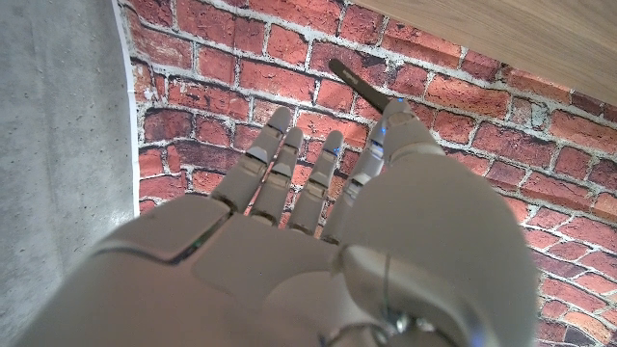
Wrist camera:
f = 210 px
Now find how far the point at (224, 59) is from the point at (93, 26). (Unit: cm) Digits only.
20.9
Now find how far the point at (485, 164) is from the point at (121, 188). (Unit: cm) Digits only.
87.0
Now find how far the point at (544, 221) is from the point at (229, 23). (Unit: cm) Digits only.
85.9
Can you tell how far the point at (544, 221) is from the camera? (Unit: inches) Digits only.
21.1
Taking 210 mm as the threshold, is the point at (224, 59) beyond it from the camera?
yes
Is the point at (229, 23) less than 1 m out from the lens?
yes
